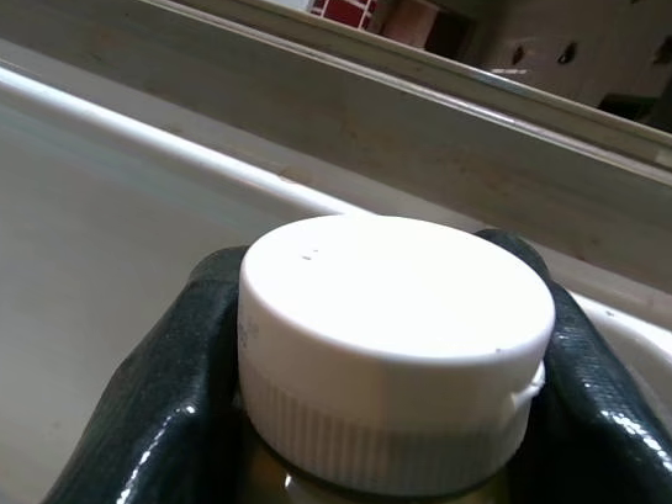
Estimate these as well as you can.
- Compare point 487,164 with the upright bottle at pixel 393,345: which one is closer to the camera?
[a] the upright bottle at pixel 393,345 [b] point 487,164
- a
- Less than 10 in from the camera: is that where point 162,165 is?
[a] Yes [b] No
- a
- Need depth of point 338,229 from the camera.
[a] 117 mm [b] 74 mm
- b
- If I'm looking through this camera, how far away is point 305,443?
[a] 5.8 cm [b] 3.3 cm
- a
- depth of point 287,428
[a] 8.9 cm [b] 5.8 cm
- b
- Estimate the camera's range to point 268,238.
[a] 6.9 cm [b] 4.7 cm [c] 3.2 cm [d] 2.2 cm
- a
